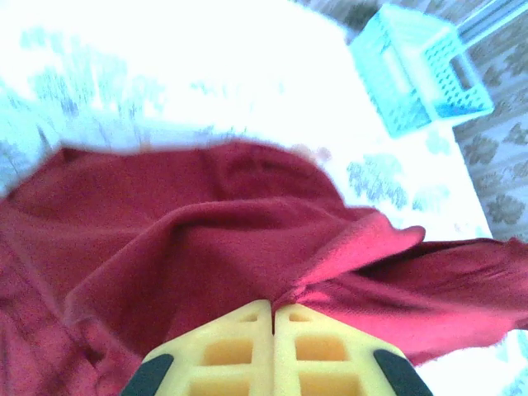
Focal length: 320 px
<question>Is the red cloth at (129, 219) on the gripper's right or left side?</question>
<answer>left</answer>
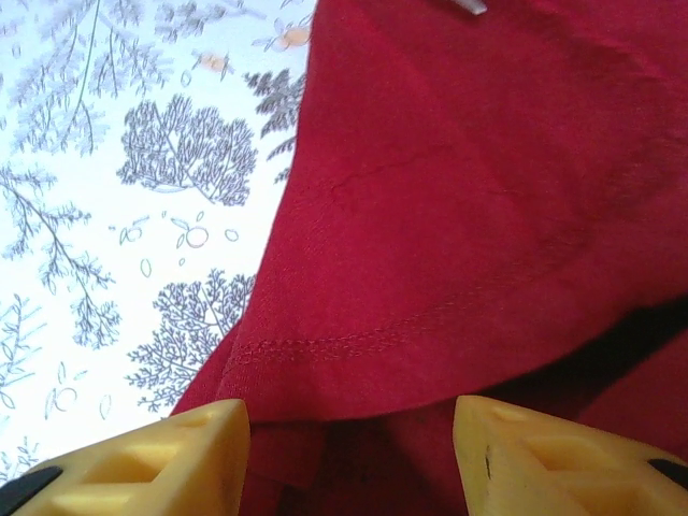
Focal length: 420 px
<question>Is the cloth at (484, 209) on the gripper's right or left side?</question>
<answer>right</answer>
